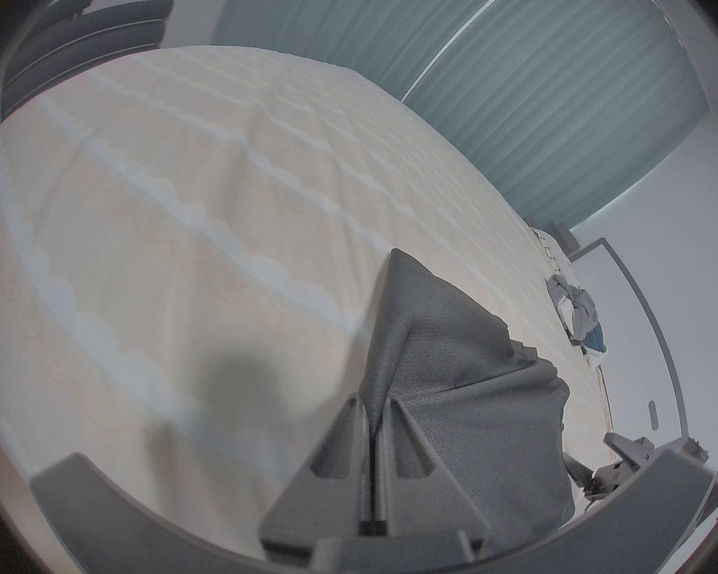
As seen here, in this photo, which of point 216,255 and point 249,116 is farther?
point 249,116

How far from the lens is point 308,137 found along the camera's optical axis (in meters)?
0.192

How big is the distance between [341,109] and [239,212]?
0.322 metres

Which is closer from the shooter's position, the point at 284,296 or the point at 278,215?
the point at 284,296

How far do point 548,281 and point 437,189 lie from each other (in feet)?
1.870

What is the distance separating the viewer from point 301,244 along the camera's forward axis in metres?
0.124

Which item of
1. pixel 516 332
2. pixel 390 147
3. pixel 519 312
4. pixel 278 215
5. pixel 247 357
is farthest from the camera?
pixel 390 147

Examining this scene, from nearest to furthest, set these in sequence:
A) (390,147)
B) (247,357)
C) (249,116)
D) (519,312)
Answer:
(247,357) → (249,116) → (519,312) → (390,147)

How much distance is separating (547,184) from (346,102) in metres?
1.726

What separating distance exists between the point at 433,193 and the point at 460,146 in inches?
52.94

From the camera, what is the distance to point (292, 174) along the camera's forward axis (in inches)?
5.91

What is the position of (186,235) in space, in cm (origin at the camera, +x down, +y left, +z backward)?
(-2.5, 8.5, -8.7)

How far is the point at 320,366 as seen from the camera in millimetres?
96

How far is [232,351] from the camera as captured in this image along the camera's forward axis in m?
0.078

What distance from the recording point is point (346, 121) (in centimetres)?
27.4

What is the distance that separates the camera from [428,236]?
21.9 centimetres

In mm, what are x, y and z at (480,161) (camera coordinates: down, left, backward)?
(-895, -851, -1227)

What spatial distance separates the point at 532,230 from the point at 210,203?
1.754 m

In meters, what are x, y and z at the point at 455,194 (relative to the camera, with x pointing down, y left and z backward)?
(-0.184, -0.189, -0.376)

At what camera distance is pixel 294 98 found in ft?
0.763

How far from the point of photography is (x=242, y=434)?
2.56 inches

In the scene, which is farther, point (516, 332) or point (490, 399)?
point (516, 332)

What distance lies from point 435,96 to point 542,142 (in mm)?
804
